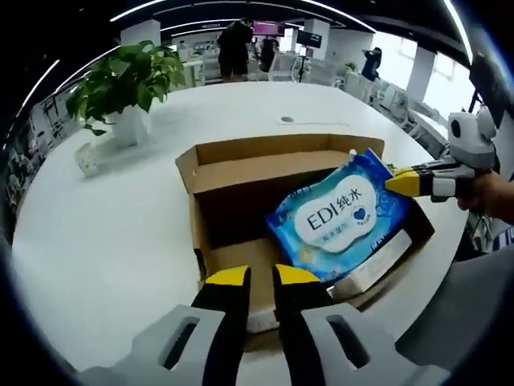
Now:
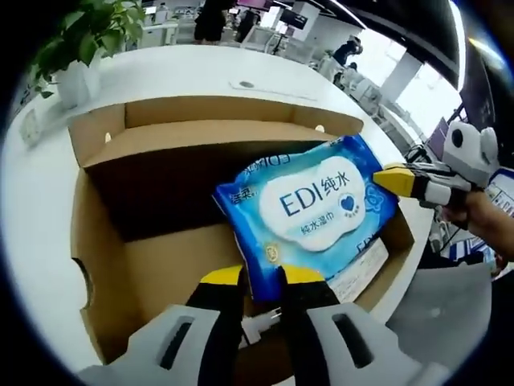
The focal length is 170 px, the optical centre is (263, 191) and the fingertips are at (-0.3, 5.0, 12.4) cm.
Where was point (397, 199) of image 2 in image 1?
[413, 199]
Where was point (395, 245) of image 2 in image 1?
[417, 236]
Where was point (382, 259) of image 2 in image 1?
[405, 247]
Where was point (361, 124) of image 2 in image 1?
[383, 143]
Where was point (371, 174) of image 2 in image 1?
[383, 182]
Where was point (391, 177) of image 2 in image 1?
[400, 181]
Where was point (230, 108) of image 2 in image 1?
[276, 145]
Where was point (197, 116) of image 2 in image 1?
[250, 154]
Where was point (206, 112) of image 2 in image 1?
[257, 150]
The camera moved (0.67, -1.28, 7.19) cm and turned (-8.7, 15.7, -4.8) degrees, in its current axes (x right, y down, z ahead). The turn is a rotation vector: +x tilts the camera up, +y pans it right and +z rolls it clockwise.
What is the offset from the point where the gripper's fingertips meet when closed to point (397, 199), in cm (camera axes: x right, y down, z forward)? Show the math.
Match in image 1: (413, 199)
Lens distortion: too large to triangulate
Depth by eye ≈ 15.1 cm
Right of the camera ≈ 15.6 cm
Down from the camera ≈ 0.9 cm
Offset = (right, down, depth) - fingertips = (15.6, 0.9, 15.1) - (-0.3, 5.0, 12.4) = (15.9, -4.1, 2.7) cm
Would the fingertips close on that exact spot? no
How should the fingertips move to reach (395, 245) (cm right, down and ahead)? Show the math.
Match in image 1: (417, 236)
Lens distortion: too large to triangulate
Depth by eye ≈ 15.7 cm
Right of the camera ≈ 16.6 cm
Down from the camera ≈ 6.8 cm
Offset = (right, down, depth) - fingertips = (16.6, 6.8, 15.7) - (-0.3, 5.0, 12.4) = (16.9, 1.8, 3.3) cm
Would the fingertips close on that exact spot? no
